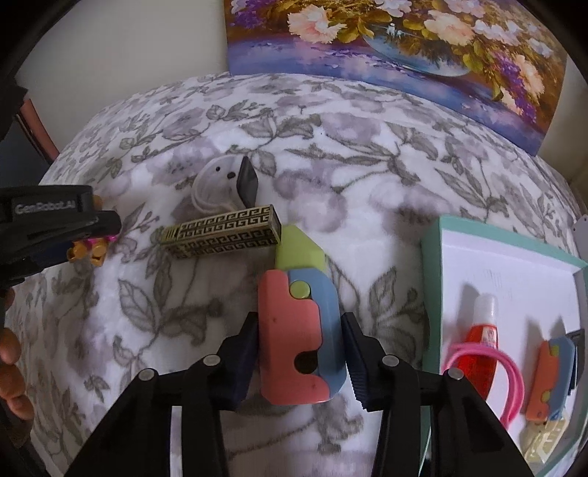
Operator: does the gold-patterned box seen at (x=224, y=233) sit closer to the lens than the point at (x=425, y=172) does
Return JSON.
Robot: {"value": true}
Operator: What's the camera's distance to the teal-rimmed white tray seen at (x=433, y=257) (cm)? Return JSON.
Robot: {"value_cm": 11.6}
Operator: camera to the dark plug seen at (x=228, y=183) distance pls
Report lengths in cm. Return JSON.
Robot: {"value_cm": 13.2}
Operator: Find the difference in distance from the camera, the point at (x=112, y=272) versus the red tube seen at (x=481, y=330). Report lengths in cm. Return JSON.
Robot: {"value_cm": 4.4}
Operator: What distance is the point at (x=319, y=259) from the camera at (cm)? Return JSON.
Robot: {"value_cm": 13.2}
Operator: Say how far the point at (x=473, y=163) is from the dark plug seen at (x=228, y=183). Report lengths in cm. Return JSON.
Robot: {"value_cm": 25.4}
